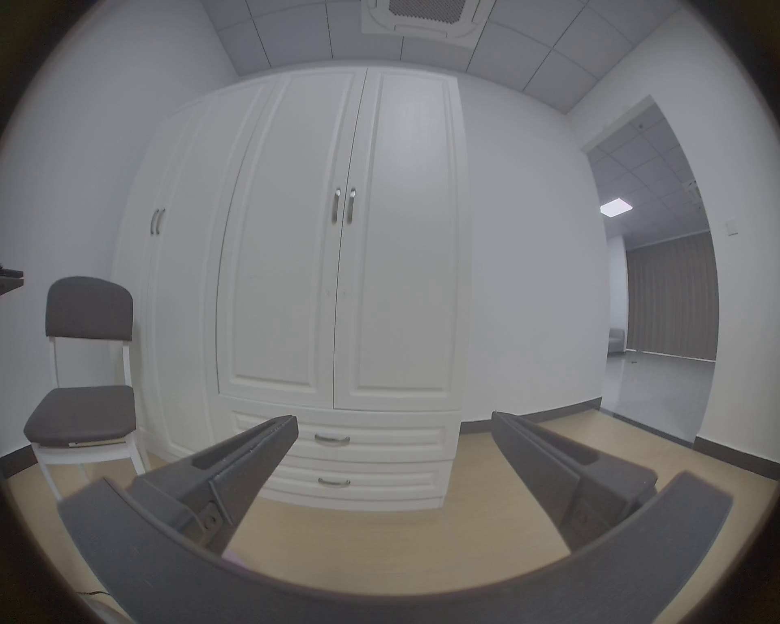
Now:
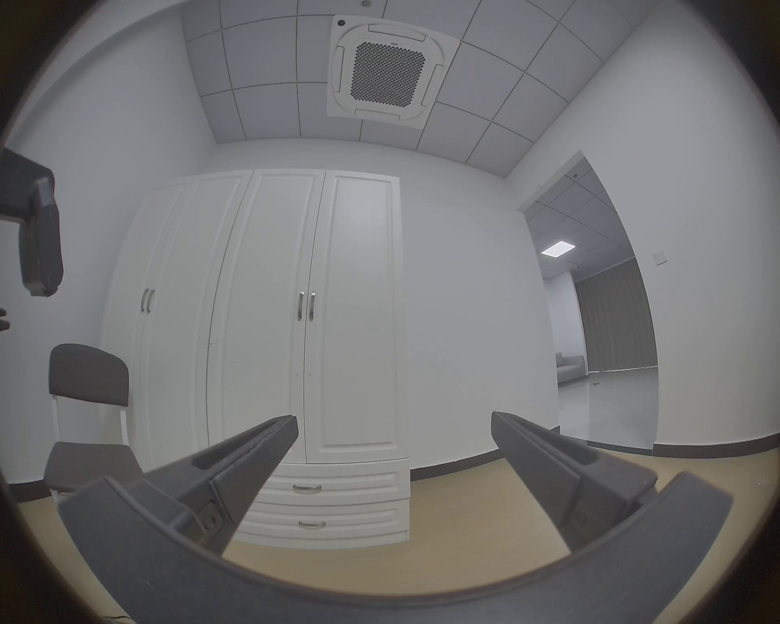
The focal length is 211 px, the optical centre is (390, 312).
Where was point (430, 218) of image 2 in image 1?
[486, 142]
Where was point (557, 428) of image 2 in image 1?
[598, 400]
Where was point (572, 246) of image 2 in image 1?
[629, 207]
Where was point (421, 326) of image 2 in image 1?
[474, 260]
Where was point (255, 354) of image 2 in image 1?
[275, 268]
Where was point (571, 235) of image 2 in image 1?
[630, 194]
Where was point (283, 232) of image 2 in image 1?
[316, 128]
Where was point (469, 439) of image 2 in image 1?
[512, 396]
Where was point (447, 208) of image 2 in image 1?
[504, 134]
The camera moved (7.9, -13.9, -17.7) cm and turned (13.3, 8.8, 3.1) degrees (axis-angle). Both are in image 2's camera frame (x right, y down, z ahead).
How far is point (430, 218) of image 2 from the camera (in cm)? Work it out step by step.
In image 1: (486, 142)
Lens distortion: too large to triangulate
Estimated depth ≈ 170.9 cm
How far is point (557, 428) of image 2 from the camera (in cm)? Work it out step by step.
In image 1: (598, 400)
Lens distortion: too large to triangulate
Estimated depth ≈ 153.1 cm
